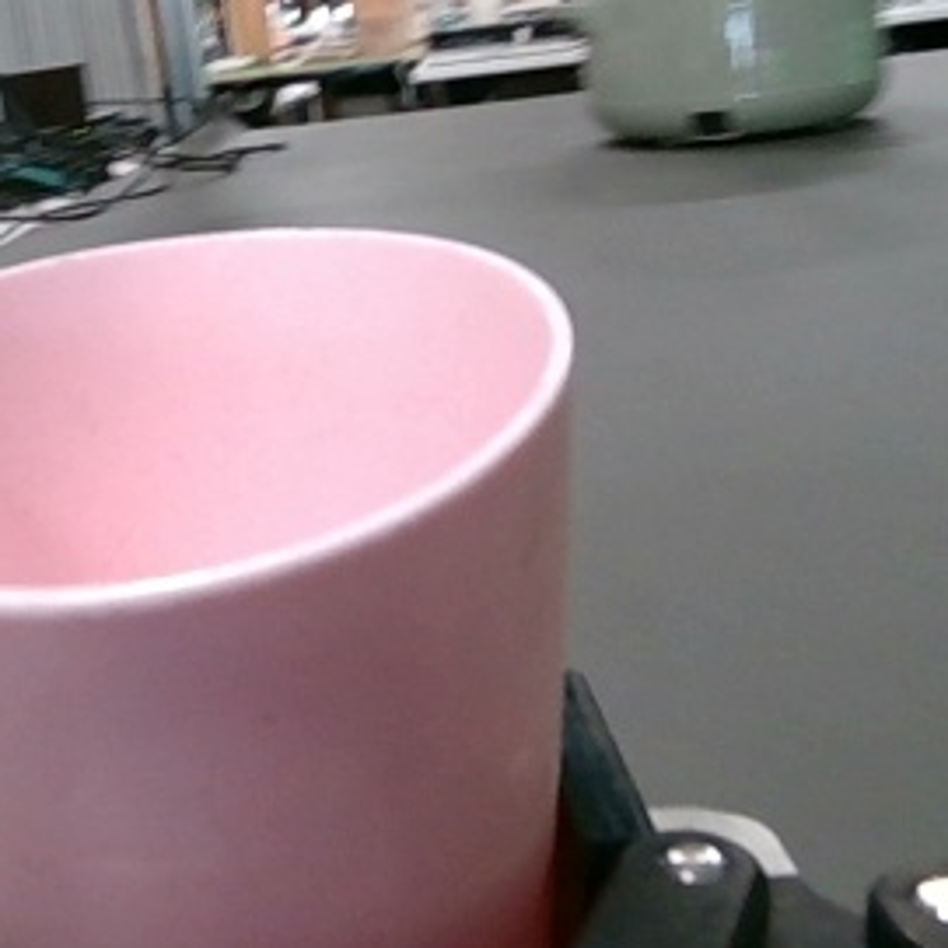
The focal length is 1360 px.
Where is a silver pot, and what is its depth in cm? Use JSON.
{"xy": [732, 26], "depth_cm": 102.3}
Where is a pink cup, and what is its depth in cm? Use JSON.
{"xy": [166, 540], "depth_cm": 14.6}
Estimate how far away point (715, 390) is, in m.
0.475
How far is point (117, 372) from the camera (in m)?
0.143
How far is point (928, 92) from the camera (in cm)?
123.2
